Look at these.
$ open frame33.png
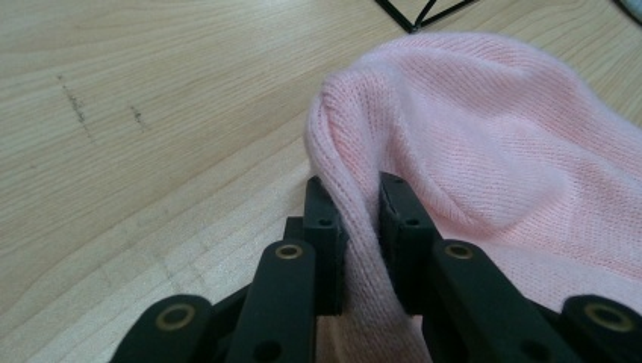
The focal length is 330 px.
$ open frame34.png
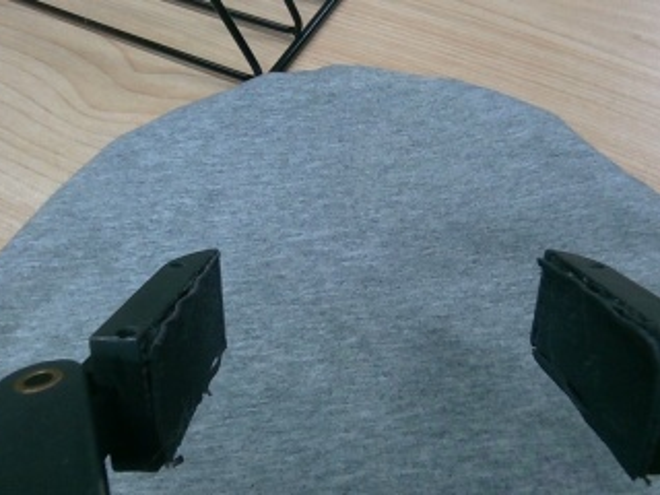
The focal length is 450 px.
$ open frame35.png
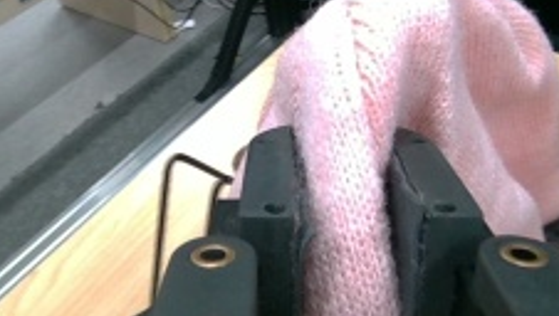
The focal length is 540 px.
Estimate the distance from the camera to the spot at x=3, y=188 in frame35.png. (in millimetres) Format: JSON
{"value_mm": 1319}
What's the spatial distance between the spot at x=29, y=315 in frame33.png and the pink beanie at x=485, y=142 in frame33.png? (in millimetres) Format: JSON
{"value_mm": 188}
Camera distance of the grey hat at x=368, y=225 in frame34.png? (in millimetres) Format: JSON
{"value_mm": 148}
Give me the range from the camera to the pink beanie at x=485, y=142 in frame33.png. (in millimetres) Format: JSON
{"value_mm": 142}
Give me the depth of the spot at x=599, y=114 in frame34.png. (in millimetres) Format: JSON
{"value_mm": 173}
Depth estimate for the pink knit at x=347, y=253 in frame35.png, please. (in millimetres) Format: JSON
{"value_mm": 84}
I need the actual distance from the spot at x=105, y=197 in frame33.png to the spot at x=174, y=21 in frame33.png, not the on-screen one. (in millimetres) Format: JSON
{"value_mm": 101}
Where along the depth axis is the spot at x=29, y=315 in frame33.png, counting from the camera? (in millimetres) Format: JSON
{"value_mm": 116}
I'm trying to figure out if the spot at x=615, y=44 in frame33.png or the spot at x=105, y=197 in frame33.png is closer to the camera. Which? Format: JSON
{"value": "spot at x=105, y=197 in frame33.png"}
